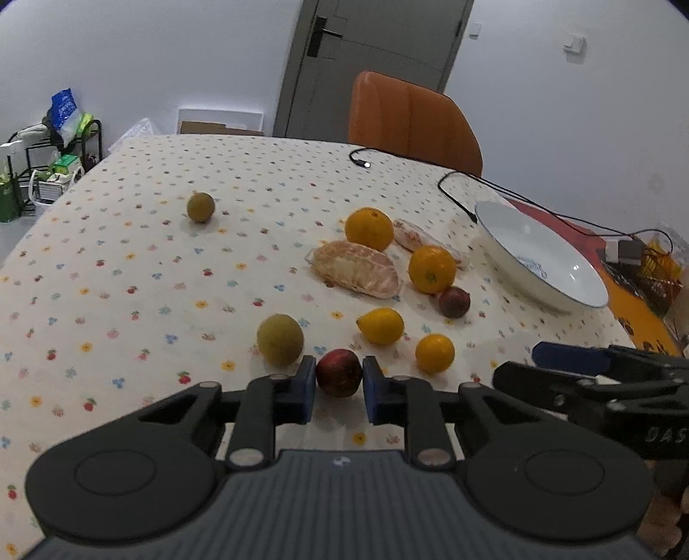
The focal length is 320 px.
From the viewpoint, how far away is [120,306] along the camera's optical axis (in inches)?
6.65

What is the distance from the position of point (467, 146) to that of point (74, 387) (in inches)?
36.21

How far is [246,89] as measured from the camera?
1345mm

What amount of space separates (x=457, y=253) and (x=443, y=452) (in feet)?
0.828

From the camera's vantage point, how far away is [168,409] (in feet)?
0.256

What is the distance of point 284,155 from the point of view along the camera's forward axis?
0.432 meters

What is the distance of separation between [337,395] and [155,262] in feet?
0.532

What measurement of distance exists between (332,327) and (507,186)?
1.260 meters

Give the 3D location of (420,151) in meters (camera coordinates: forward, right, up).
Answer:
(0.755, 0.203, 0.351)

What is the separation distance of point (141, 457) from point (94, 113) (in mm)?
1937

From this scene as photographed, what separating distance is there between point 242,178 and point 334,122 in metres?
1.439

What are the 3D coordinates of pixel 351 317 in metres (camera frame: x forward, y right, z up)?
(0.216, 0.007, -0.020)

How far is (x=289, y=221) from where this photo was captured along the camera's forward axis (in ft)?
0.955

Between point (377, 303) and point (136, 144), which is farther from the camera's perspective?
point (136, 144)

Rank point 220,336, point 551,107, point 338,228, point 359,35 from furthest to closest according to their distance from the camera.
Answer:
1. point 359,35
2. point 551,107
3. point 338,228
4. point 220,336

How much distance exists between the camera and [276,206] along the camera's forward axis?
12.21 inches

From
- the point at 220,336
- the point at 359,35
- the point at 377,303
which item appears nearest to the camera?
the point at 220,336

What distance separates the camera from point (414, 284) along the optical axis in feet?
0.824

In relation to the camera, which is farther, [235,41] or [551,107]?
[235,41]

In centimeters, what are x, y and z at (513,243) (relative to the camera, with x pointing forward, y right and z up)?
(38.4, 23.0, 6.0)

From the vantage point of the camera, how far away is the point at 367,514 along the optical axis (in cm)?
4.4

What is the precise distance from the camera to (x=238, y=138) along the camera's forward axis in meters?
0.458

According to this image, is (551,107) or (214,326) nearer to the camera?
(214,326)
